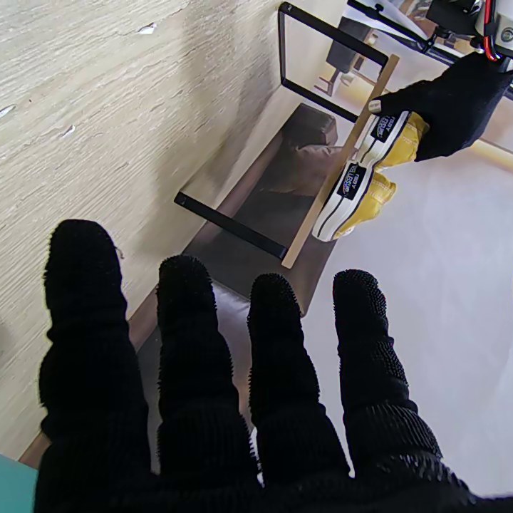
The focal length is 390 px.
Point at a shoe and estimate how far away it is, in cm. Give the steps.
Pixel: (390, 137)
Edge pixels: (338, 237), (406, 111)
Apparent size = sqrt((406 - 338)**2 + (237 - 111)**2) = 143 px
True size ~ 16.1 cm
Depth = focal length * true size / apparent size = 390 * 16.1 / 143 = 43.9 cm
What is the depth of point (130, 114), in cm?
31.1
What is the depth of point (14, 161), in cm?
22.3
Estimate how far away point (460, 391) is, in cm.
59.2
